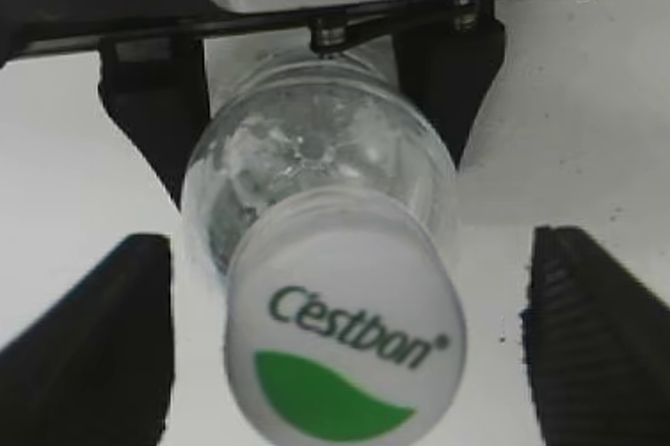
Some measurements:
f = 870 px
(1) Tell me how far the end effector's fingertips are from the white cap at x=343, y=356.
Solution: 0.014m
